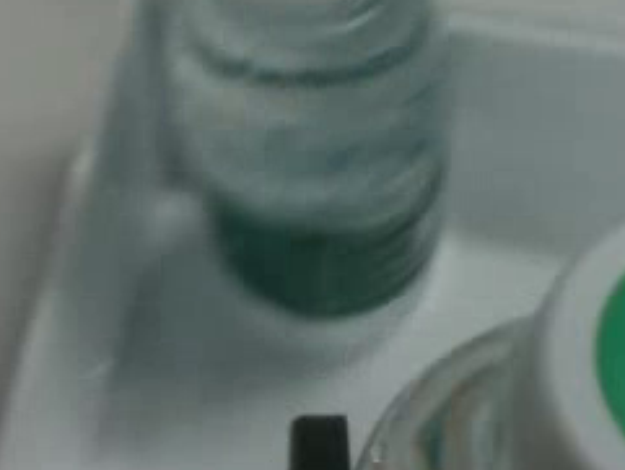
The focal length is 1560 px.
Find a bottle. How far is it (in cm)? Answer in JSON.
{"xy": [304, 29], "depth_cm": 28.1}
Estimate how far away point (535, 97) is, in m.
0.40
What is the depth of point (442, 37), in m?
0.32
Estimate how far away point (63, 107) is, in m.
0.46
